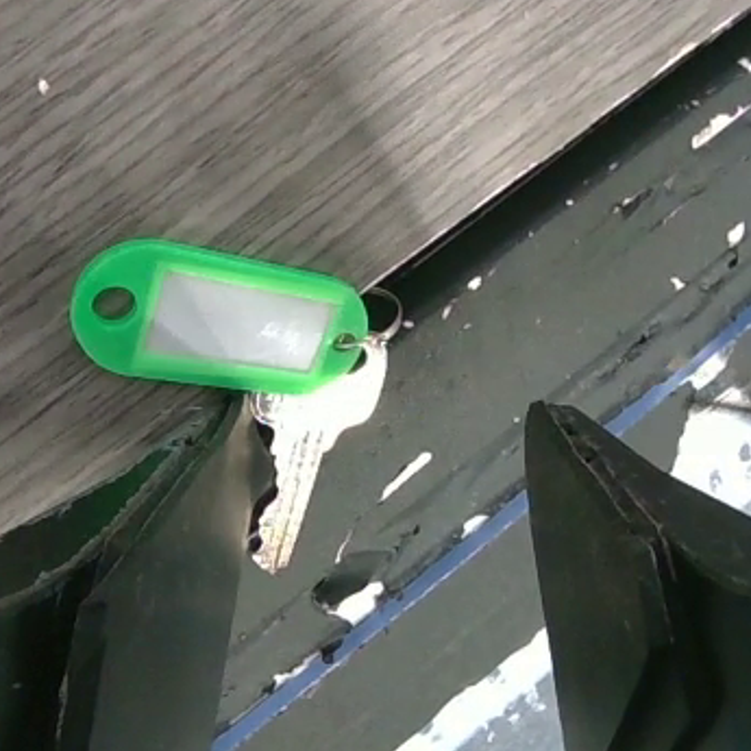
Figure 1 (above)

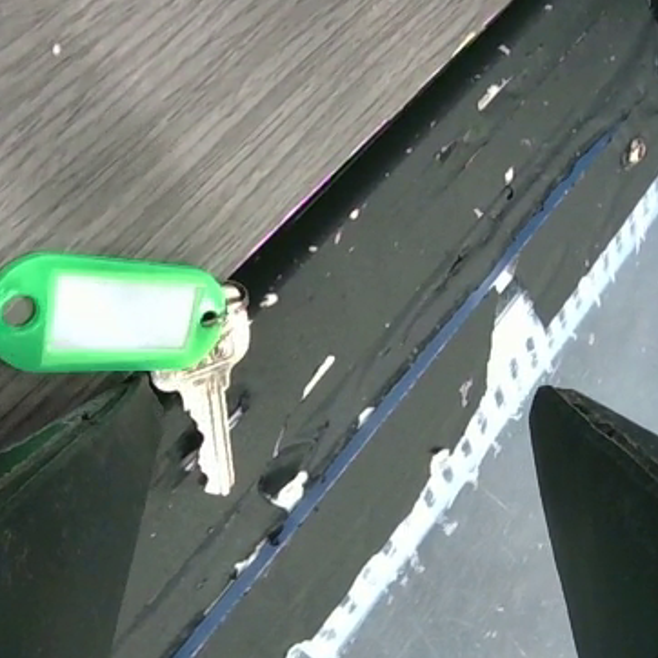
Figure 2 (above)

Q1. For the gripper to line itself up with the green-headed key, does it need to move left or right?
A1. Left

